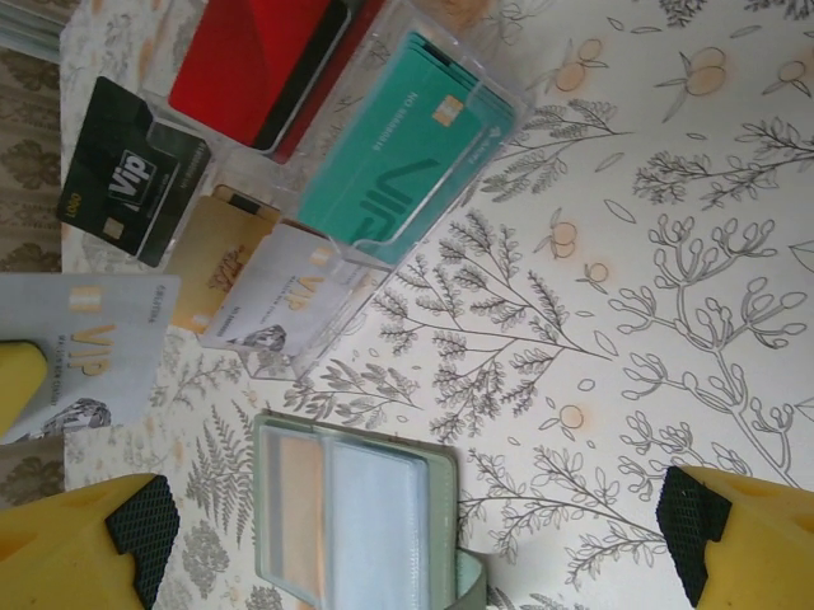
1. For a straight-on approach to the teal card @ (402, 141), what lateral and vertical repositioning does the gripper need first? Give it in millimetres. Format: JSON Positive means left and down.
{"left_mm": 3, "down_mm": -47}
2. How long is a straight line from the fingertips to the tan card @ (224, 254)? Give it in millimetres. Format: JSON
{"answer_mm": 182}
3. Which is the shorter reach from the fingertips, the pale green card holder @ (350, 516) or the white card @ (84, 361)? Format: JSON
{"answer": "white card"}
4. After going 300 mm forward, am I still short of the black card @ (126, 172)? Format: JSON
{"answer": false}
5. What's the forward offset of the red card @ (255, 57) from the fingertips along the tool axis? Give it in millimetres. Format: JSON
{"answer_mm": 149}
6. How much approach distance remains between the fingertips and the teal card @ (402, 141)? Give it in millimetres. Format: JSON
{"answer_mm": 139}
7. How much should the claw move across and up or down to aim at the black card @ (126, 172)? Give it in millimetres. Format: JSON Count left and down as positive.
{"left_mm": 137, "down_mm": -29}
